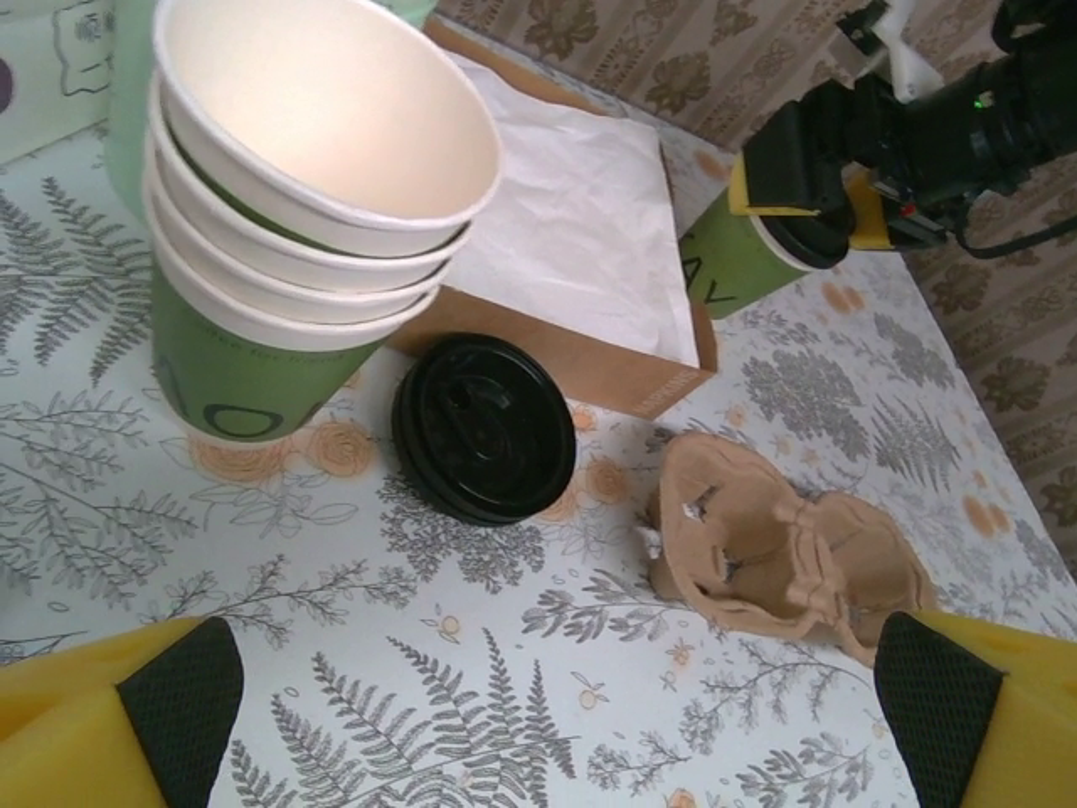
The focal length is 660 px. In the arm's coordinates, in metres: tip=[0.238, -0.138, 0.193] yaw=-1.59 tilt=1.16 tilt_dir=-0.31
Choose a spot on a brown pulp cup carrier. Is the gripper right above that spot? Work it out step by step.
Brown pulp cup carrier: at (768, 563)
Where the gripper would land: (269, 774)
Gap right in the image ≈ 0.237 m
Gap up in the image ≈ 0.112 m
Image right, in the arm's axes = (cos(yaw), sin(yaw)) = (cos(-1.59), sin(-1.59)) = (-0.019, -1.000)
Image up, in the arm's axes = (-sin(yaw), cos(yaw)) = (1.000, -0.019)
Move = gap right × image right + gap up × image up = 0.237 × (-0.019, -1.000) + 0.112 × (1.000, -0.019) = (0.107, -0.239) m
Target = tip + move = (0.238, -0.138) + (0.107, -0.239) = (0.345, -0.377) m
Distance to move = √(0.107² + (-0.239)²) = 0.262 m
Lined up (within 0.02 m)? 0.262 ≥ 0.02, so no
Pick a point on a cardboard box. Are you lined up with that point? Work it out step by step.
Cardboard box: at (603, 374)
Where the gripper would land: (269, 774)
Gap right in the image ≈ 0.125 m
Gap up in the image ≈ 0.196 m
Image right, in the arm's axes = (cos(yaw), sin(yaw)) = (cos(-1.59), sin(-1.59)) = (-0.019, -1.000)
Image up, in the arm's axes = (-sin(yaw), cos(yaw)) = (1.000, -0.019)
Move = gap right × image right + gap up × image up = 0.125 × (-0.019, -1.000) + 0.196 × (1.000, -0.019) = (0.194, -0.129) m
Target = tip + move = (0.238, -0.138) + (0.194, -0.129) = (0.432, -0.267) m
Distance to move = √(0.194² + (-0.129)²) = 0.233 m
Lined up (within 0.02 m)? 0.233 ≥ 0.02, so no
